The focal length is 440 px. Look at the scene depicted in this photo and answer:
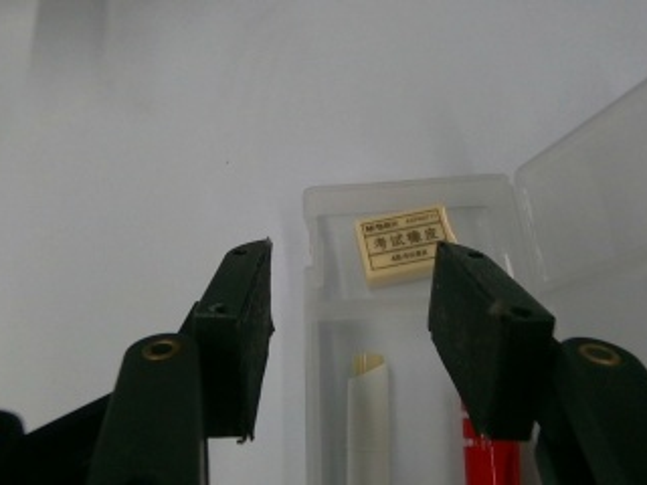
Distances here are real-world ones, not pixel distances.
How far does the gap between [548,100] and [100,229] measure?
19.4cm

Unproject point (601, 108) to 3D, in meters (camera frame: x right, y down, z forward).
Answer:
(0.113, -0.055, 0.181)

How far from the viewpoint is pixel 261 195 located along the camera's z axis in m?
0.178

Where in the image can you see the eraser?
[405,241]

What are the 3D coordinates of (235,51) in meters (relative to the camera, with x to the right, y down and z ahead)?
(-0.043, -0.092, 0.211)

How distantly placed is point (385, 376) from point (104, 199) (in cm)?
13.6

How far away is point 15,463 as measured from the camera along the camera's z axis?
0.053 m

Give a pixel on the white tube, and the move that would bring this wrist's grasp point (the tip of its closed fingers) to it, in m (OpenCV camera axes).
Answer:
[368,405], offset (0.010, 0.044, 0.030)

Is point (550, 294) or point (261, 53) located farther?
point (261, 53)

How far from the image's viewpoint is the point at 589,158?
0.553 feet

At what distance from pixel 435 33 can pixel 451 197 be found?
8.7 centimetres

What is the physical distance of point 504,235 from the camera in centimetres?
16.3

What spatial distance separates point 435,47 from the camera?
20.1cm

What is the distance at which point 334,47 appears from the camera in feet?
0.677

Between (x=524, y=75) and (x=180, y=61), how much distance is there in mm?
158

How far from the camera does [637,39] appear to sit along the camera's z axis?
19.4 centimetres

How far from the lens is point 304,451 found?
5.51 inches

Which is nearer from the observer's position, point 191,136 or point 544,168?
point 544,168

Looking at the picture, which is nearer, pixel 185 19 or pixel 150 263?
pixel 150 263

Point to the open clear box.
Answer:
[326, 263]
